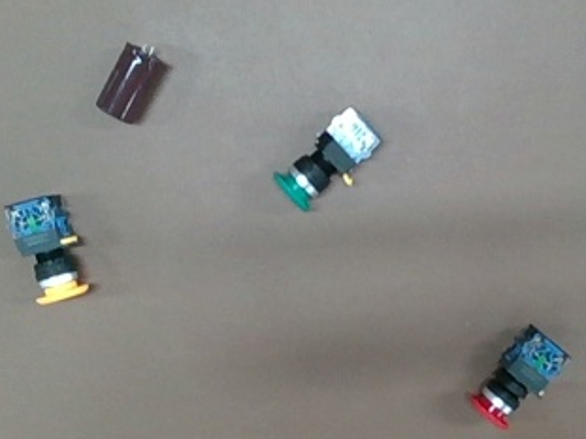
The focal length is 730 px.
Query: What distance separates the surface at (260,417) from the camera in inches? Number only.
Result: 23.0
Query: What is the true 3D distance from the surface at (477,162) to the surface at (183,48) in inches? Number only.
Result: 9.2
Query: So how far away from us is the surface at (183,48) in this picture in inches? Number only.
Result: 21.7
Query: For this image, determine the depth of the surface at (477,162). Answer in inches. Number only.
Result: 21.4
